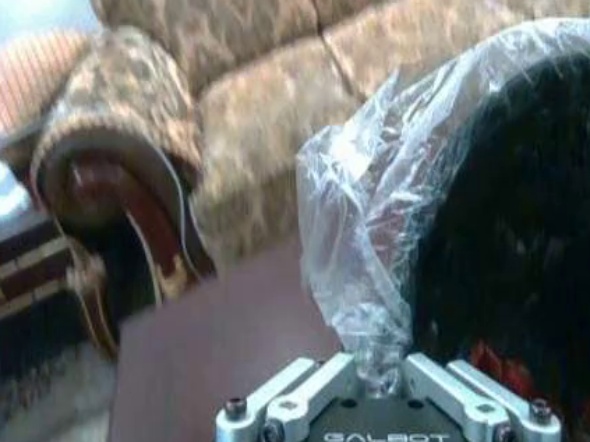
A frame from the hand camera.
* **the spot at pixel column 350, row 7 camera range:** 1.72 m
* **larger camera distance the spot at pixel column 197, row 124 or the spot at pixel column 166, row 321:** the spot at pixel column 197, row 124
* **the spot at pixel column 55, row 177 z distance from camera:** 1.26 m
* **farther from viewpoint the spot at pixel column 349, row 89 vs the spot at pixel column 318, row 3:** the spot at pixel column 318, row 3
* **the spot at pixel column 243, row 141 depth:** 1.36 m
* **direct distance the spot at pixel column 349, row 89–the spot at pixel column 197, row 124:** 0.53 m
